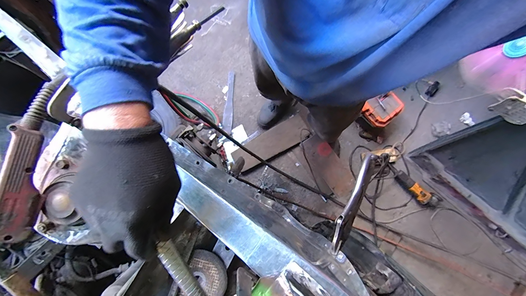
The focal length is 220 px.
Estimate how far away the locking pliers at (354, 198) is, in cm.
42.1
